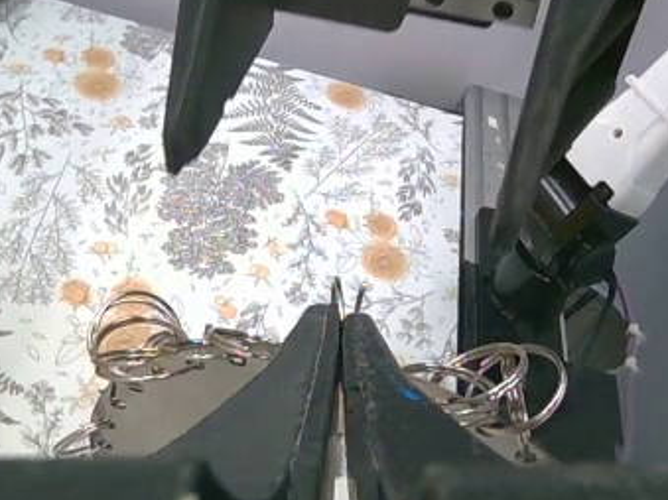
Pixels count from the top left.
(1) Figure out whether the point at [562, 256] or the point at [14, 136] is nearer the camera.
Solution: The point at [562, 256] is closer to the camera.
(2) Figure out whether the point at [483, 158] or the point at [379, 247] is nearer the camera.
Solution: The point at [379, 247] is closer to the camera.
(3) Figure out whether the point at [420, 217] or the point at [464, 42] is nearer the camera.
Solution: The point at [420, 217] is closer to the camera.
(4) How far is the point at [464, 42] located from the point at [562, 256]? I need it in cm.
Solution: About 34.0 cm apart.
